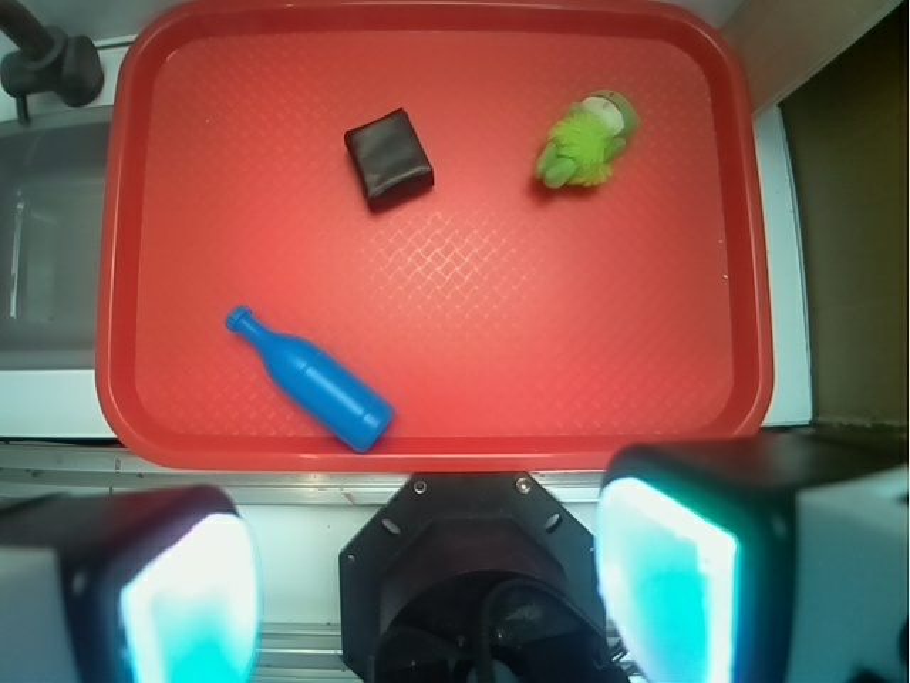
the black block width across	4 centimetres.
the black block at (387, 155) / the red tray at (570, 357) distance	17 centimetres.
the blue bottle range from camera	27 centimetres.
